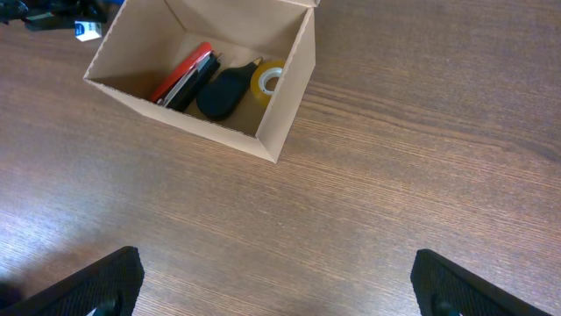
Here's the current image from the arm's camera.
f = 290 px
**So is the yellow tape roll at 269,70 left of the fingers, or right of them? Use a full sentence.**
To grasp the yellow tape roll at 269,70, the jaws have to slide left.

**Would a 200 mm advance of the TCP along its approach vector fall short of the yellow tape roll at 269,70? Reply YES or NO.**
YES

